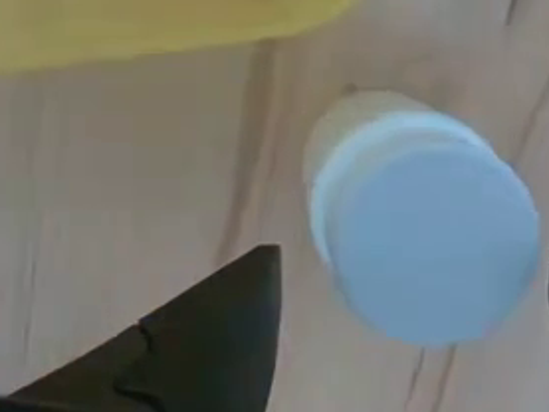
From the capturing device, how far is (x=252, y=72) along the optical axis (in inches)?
6.46

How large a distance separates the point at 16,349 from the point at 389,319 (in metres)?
0.12

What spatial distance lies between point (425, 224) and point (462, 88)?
7.7 cm

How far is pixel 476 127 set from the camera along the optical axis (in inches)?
6.59

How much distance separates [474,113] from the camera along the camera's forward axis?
0.17 metres

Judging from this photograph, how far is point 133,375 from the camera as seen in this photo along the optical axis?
0.215 feet

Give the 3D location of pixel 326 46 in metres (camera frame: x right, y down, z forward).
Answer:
(0.013, -0.041, 0.162)

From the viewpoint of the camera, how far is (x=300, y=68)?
16.4 cm

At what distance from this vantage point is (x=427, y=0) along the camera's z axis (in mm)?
159

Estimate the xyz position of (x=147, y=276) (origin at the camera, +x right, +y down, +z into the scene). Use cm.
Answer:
(-3.3, 1.8, 17.8)

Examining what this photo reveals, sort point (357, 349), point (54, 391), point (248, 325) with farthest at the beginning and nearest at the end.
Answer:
point (357, 349) > point (248, 325) > point (54, 391)

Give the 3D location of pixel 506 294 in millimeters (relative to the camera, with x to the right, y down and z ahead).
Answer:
(39, 15, 104)

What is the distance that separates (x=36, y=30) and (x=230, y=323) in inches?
4.48

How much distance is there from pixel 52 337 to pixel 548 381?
0.14 meters

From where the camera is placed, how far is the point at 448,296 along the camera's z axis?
0.10 meters

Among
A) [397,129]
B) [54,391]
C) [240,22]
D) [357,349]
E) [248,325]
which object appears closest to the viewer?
[54,391]

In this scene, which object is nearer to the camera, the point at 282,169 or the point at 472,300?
the point at 472,300

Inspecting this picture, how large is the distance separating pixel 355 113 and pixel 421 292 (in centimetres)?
5.4

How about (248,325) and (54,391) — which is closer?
(54,391)

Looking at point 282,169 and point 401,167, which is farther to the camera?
point 282,169

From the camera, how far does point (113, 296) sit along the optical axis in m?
0.18

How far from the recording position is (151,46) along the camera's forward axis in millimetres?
163

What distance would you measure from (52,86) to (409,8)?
0.09 meters
